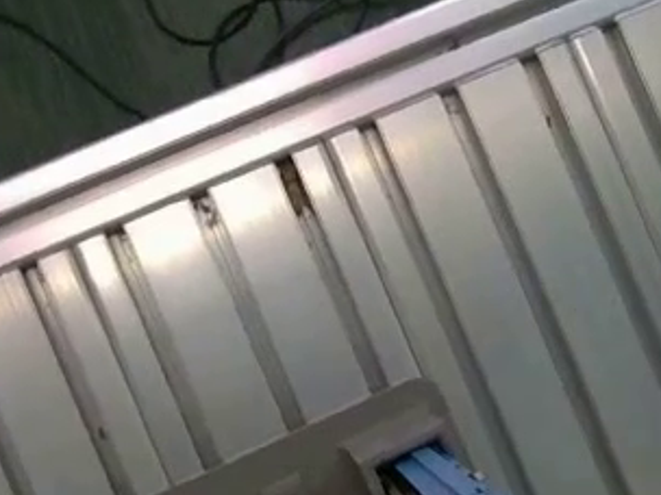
Q: How much distance separates the camera from the surface at 398,483? Answer in centimeters.
A: 32.1
Q: How far does the surface at 227,300 lie from the point of view of this shot? Answer in centimeters.
A: 37.4
Q: What distance separates the surface at 281,94 from the camera? Answer in centimeters.
A: 38.2
Q: Find which of the surface at 11,111 and the surface at 168,457 lies farther from the camera.
A: surface at 11,111
Q: For the log: distance between the surface at 168,457 and the surface at 64,90? Answer in centimeters.
A: 94.3
Q: Find the distance between the surface at 420,51 and the camera. Answer in centimeters.
A: 39.5
Q: Find out if the surface at 64,90 is farther than 300 cm from the camera
A: no
